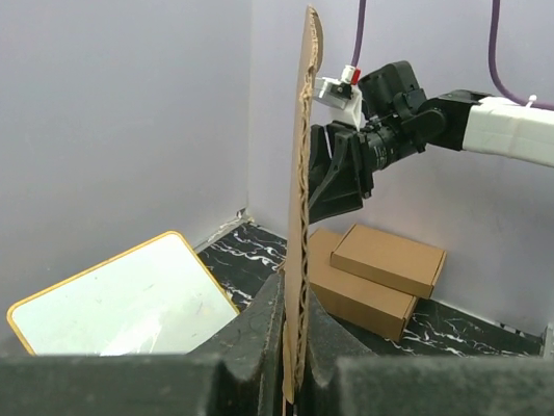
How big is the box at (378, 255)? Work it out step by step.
Physical size ≈ 19.7 cm
Endpoints: (340, 243), (438, 276)
Size in the image = √((438 − 340)² + (276 − 243)²) = 103 px
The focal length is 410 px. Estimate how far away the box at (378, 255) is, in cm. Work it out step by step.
Distance = focal length × physical size / size in the image = 410 × 19.7 / 103 = 78.4 cm
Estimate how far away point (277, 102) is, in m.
0.914
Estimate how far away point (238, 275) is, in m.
0.875
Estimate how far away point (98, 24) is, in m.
0.604
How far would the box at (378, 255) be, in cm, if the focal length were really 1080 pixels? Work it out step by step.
Distance = focal length × physical size / size in the image = 1080 × 19.7 / 103 = 206.6 cm
